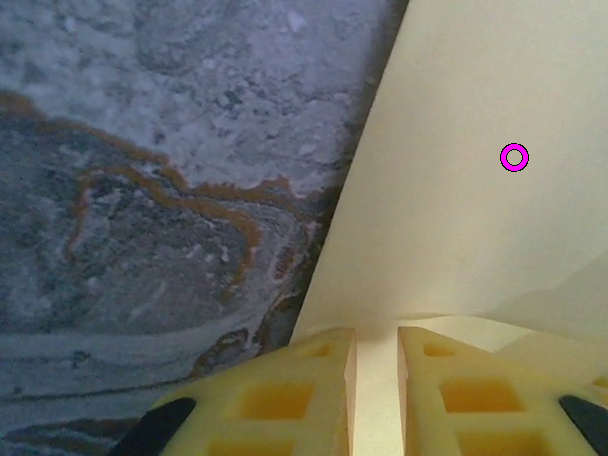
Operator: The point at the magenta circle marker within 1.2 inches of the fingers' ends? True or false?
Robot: False
